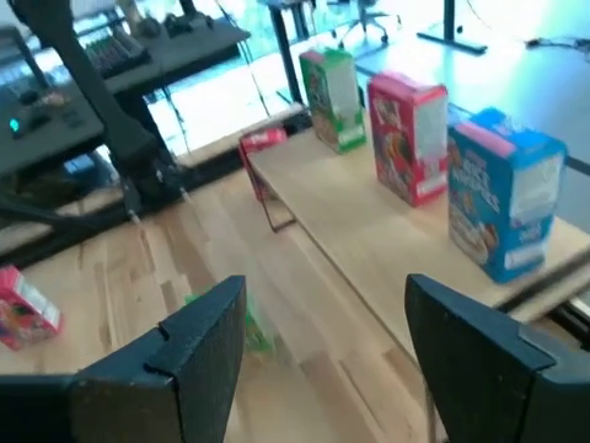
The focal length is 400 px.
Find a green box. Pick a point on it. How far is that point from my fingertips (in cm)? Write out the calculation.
Where the fingertips would meet: pixel (330, 290), depth ≈ 10.9 cm
Green box: pixel (327, 63), depth ≈ 45.7 cm
Ahead = object depth − fingertip depth = 45.7 − 10.9 = 34.8 cm
Right of the fingertips ≈ 3.0 cm
Down from the fingertips ≈ -20.2 cm
Distance = √(ahead² + right² + down²) = √(34.8² + 3.0² + (-20.2)²) = 40.3 cm
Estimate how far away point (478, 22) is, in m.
3.414
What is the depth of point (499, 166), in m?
0.264
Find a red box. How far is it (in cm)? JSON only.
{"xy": [409, 105], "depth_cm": 34.7}
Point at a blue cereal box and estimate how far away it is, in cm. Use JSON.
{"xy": [508, 158], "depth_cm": 25.4}
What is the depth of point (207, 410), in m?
0.074
